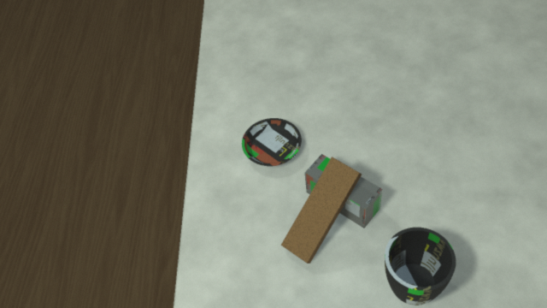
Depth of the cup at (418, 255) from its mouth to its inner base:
6.5 centimetres
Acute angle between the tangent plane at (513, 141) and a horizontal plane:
0°
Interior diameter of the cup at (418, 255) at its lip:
6.7 centimetres
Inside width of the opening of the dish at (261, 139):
7.7 centimetres
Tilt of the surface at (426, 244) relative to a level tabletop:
83°
